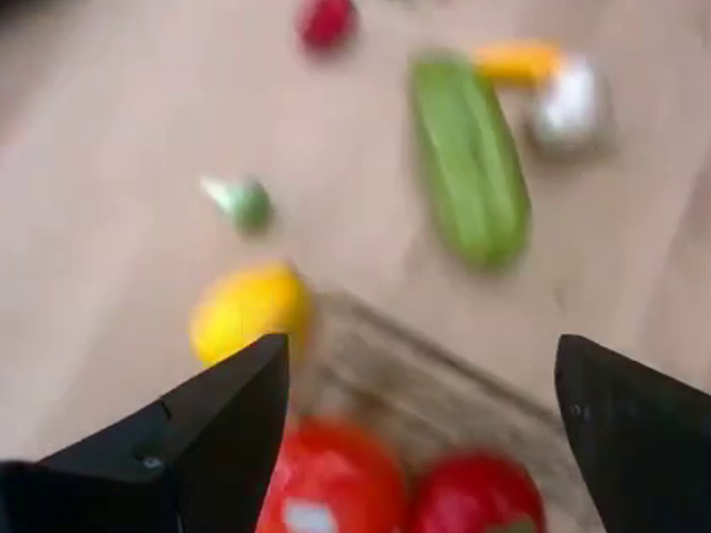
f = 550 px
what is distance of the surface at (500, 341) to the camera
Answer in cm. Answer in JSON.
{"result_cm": 31.9}
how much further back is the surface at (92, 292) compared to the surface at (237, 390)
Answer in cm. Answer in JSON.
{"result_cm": 22.4}
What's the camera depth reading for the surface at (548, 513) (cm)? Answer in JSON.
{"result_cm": 31.2}
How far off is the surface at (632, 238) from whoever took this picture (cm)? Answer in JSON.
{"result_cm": 33.3}
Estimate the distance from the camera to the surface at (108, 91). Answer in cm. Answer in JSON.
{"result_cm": 31.8}
